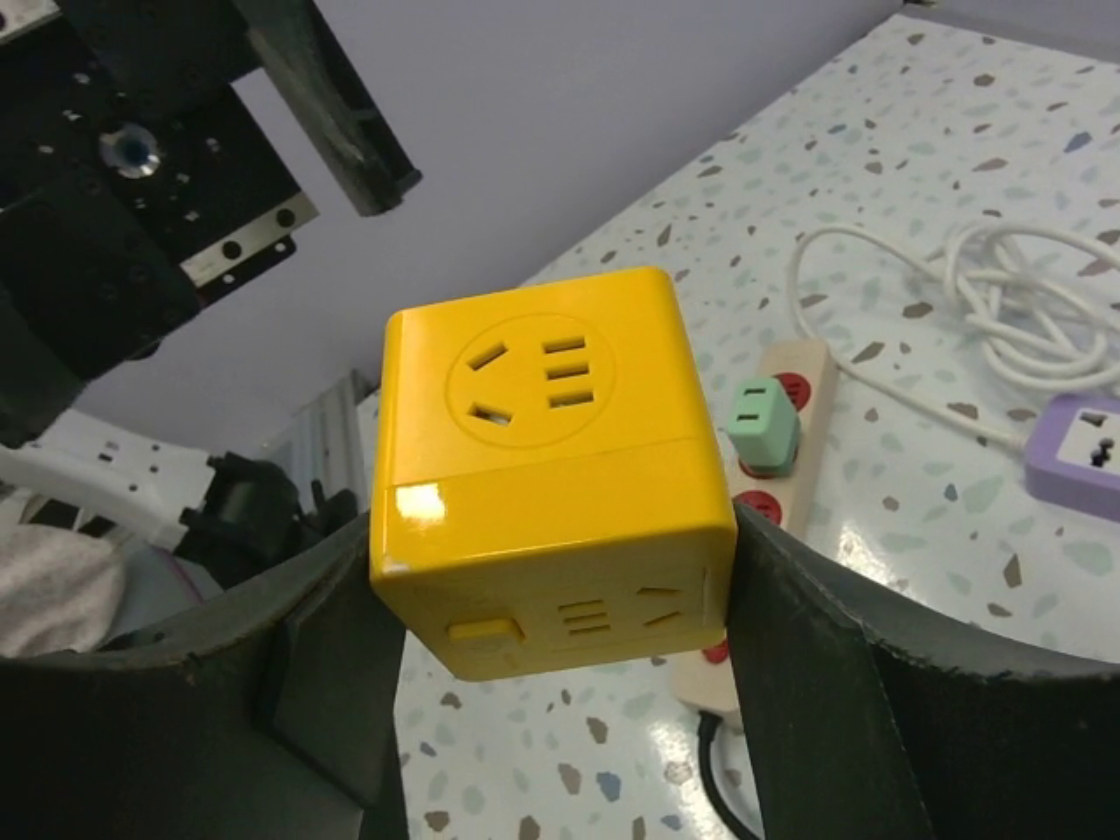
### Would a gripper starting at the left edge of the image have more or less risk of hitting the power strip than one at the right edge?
less

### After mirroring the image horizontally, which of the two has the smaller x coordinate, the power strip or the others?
the power strip

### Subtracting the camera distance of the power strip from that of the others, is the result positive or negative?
negative

